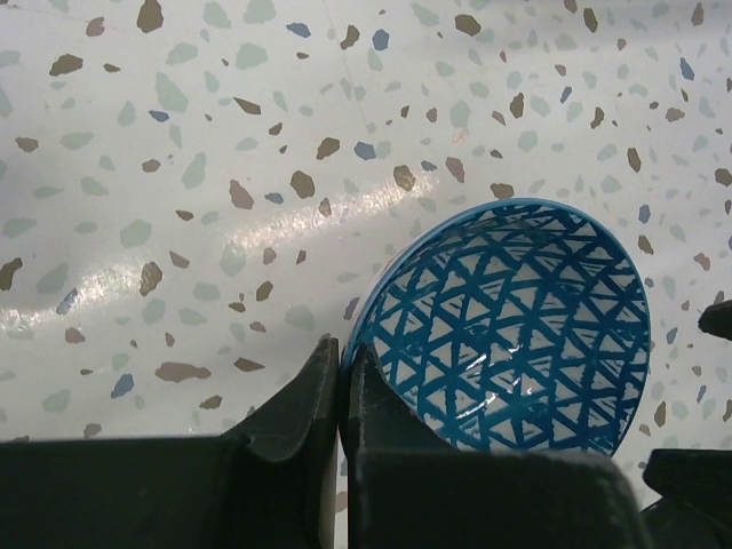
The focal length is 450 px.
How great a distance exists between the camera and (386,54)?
0.312 metres

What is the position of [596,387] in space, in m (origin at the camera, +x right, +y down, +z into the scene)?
(0.088, 0.043, 0.174)

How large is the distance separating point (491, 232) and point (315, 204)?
156 millimetres

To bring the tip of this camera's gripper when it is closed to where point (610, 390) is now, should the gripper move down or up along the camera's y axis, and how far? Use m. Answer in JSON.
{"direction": "down", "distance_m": 0.019}

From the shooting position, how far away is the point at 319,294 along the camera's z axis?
11.54 inches

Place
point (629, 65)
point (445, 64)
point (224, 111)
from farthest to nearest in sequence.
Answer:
point (629, 65)
point (445, 64)
point (224, 111)

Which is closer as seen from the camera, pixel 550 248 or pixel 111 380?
pixel 550 248

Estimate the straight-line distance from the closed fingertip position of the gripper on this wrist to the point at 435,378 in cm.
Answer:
5.7

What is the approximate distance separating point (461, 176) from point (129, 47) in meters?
0.229

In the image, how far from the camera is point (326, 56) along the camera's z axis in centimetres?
30.1

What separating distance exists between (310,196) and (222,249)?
0.217 feet

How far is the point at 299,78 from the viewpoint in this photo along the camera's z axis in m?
0.295

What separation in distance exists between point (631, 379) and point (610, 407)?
1.4cm

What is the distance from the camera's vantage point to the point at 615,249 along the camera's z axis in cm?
14.9

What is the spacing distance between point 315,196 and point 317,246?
0.033 meters

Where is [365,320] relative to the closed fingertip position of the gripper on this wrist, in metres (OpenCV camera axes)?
(0.006, -0.013, -0.024)

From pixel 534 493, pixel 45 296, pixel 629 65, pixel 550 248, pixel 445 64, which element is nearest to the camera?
pixel 534 493

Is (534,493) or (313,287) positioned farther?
(313,287)

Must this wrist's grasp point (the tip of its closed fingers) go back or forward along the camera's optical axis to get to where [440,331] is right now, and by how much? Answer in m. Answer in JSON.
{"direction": "forward", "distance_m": 0.041}

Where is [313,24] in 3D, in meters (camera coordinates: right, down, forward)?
(-0.040, -0.172, 0.299)

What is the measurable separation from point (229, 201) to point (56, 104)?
0.111 metres

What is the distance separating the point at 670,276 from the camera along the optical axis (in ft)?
1.216

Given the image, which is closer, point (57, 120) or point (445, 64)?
point (57, 120)

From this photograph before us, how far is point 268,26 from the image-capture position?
0.956ft

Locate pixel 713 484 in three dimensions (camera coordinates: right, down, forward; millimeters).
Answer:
(94, 57, 123)

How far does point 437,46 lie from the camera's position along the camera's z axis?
0.323m

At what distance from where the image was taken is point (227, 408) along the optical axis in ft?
0.903
